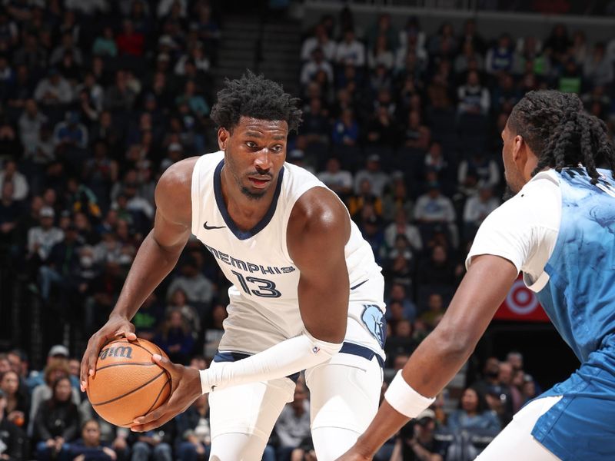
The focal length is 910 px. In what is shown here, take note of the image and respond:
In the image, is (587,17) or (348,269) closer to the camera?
(348,269)

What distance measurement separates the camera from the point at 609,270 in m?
2.62

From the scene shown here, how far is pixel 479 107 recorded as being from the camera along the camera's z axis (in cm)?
1398

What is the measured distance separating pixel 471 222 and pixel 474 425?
11.3ft

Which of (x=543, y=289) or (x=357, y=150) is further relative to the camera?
(x=357, y=150)

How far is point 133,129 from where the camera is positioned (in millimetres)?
12945

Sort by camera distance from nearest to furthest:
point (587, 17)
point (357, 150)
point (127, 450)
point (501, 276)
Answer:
point (501, 276) < point (127, 450) < point (357, 150) < point (587, 17)

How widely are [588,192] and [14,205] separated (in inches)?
395

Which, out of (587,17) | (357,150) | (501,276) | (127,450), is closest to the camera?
(501,276)

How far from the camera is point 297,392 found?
9.35 meters

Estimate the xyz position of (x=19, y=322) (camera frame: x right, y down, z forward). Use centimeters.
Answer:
(-339, 108, 1070)

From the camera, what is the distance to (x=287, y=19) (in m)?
16.3

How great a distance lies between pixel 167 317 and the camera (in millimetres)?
10523

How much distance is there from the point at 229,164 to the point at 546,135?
4.73ft

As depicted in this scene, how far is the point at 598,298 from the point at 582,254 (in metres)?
0.13

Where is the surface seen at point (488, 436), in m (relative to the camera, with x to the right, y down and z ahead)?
(1.85, 2.11, 9.28)

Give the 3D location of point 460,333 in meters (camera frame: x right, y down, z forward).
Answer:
(0.41, 0.28, 2.46)

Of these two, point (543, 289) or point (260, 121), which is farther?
point (260, 121)

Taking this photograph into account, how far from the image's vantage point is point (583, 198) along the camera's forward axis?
270 cm

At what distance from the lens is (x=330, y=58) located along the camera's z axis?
1465cm

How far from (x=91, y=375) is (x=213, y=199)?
0.91 m

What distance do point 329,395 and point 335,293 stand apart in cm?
50

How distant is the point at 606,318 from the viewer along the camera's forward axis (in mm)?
2604
